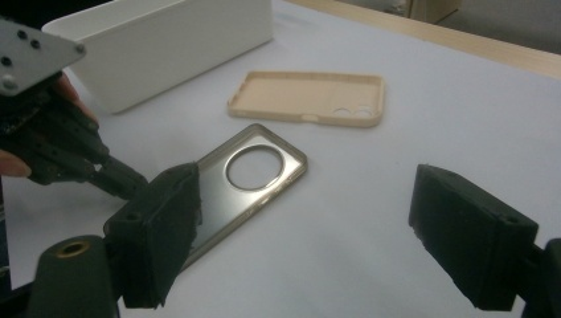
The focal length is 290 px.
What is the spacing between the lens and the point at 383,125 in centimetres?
28.3

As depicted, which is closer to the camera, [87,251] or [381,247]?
[87,251]

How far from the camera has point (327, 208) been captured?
0.743 ft

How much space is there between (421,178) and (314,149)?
7.18 inches

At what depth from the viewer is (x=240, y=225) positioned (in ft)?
0.741

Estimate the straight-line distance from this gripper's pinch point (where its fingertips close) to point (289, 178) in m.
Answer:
0.140

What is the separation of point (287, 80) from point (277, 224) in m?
0.202

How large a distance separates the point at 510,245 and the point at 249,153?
0.762 ft

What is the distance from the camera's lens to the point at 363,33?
0.419m

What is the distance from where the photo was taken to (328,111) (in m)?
0.305

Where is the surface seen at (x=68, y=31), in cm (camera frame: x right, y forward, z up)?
(-26.5, 35.7, 16.0)

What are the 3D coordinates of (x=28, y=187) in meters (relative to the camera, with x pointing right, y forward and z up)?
(-0.253, 0.287, -0.029)

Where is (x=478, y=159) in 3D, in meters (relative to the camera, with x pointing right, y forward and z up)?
(0.167, 0.240, -0.001)

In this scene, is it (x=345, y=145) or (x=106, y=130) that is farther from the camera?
(x=106, y=130)

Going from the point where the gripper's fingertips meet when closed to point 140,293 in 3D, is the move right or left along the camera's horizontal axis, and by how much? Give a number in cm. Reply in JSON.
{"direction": "left", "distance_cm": 4.1}

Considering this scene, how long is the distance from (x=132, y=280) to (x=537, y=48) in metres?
2.091

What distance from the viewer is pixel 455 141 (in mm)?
257

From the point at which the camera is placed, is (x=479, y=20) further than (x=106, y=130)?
Yes

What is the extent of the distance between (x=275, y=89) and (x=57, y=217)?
0.254 m

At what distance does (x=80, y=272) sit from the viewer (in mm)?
53

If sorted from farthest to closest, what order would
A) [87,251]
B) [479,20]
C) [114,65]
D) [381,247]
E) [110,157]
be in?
[479,20]
[114,65]
[110,157]
[381,247]
[87,251]

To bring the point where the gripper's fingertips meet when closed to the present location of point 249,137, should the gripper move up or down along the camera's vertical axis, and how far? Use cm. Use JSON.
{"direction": "up", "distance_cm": 2.9}

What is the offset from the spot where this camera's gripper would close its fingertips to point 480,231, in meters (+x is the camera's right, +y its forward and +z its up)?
(0.039, -0.044, -0.011)

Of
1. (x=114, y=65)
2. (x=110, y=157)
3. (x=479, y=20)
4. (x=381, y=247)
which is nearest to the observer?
(x=381, y=247)

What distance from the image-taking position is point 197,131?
31.2 centimetres

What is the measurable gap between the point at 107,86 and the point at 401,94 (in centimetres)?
33.0

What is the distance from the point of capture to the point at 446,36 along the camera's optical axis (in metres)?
0.427
